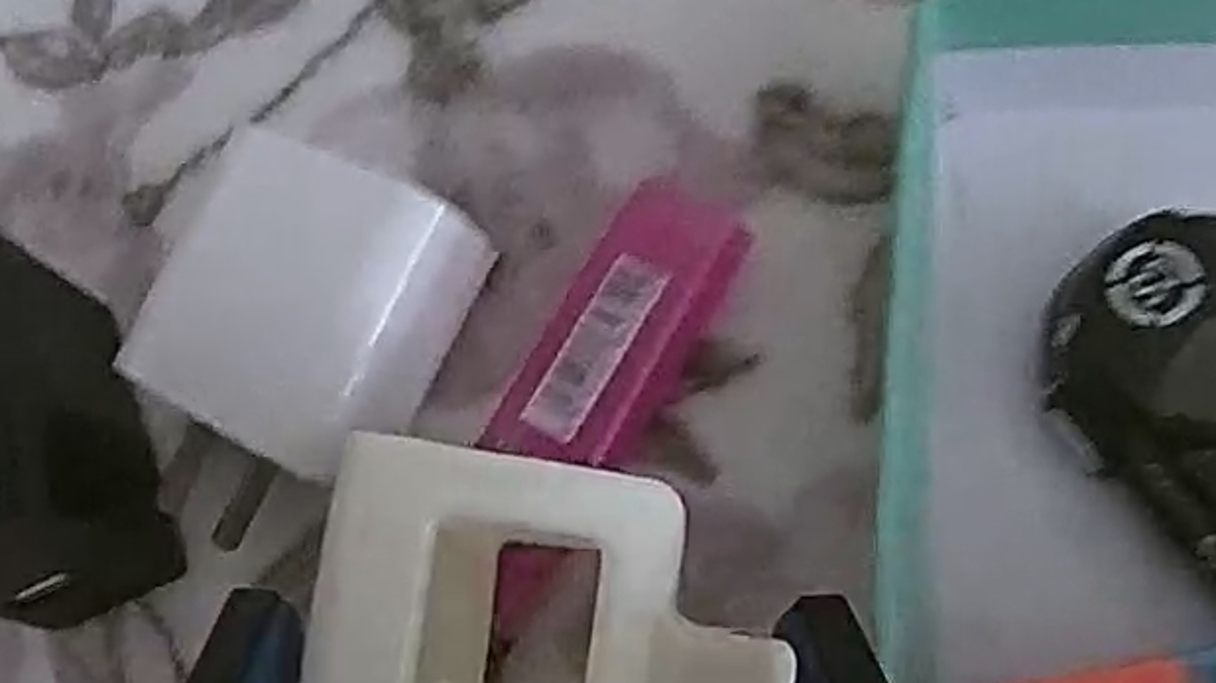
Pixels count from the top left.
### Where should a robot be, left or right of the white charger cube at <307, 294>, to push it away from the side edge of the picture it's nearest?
left

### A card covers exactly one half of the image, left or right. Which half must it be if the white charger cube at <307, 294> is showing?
right

